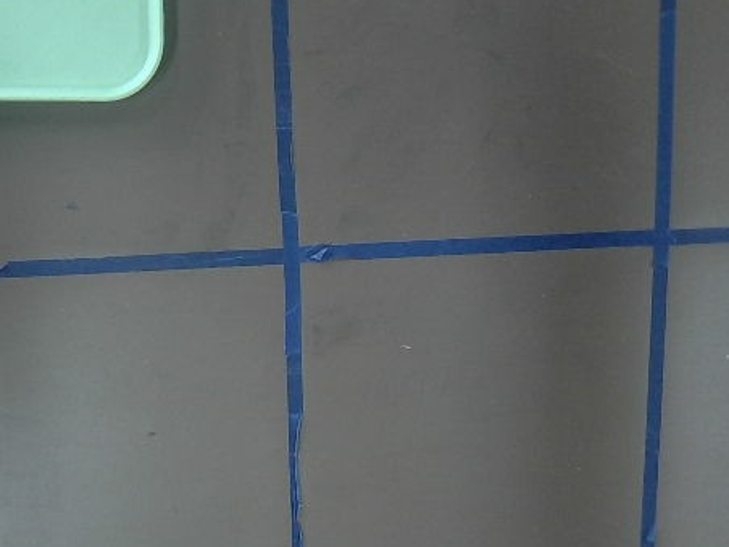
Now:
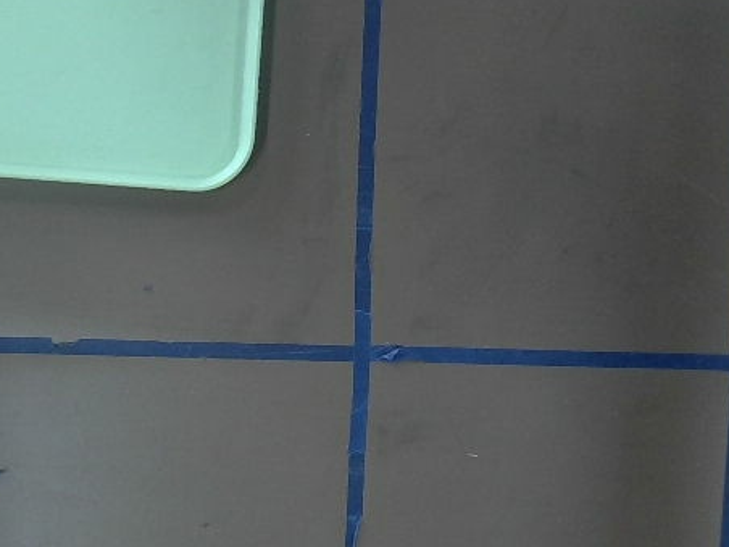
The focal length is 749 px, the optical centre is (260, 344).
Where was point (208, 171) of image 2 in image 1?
[119, 80]
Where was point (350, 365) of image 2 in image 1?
[281, 268]
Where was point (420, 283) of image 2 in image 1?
[344, 180]
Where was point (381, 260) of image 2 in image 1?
[303, 160]
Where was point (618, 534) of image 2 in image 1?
[550, 412]
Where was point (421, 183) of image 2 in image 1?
[338, 77]
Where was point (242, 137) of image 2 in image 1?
[152, 42]
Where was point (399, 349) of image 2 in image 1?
[327, 248]
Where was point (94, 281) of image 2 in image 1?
[16, 202]
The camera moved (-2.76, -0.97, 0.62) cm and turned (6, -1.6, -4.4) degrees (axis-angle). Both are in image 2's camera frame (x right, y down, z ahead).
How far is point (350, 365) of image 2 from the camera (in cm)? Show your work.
Match in image 1: (281, 268)
Lens distortion: small
With the camera's turn undone = (281, 268) rotated by (-6, 1.6, 4.4) degrees = (305, 349)
Disparity in x = 305 - 350 = -45 px
Pixels from centre = 305 - 260 = 45 px
Depth = (focal length · move right - pixels from centre · move ahead) / disparity = (749 · (-2.76) - 45 · 0.62) / (-45) = (-2067.24 - 27.9) / (-45) = -2095.14 / (-45) = 46.6 cm
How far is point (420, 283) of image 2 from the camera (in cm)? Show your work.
Match in image 1: (344, 180)
Lens distortion: small
With the camera's turn undone = (344, 180) rotated by (-6, 1.6, 4.4) degrees = (373, 268)
Disparity in x = 373 - 420 = -47 px
Pixels from centre = 373 - 260 = 113 px
Depth = (focal length · move right - pixels from centre · move ahead) / disparity = (749 · (-2.76) - 113 · 0.62) / (-47) = (-2067.24 - 70.06) / (-47) = -2137.3 / (-47) = 45.5 cm
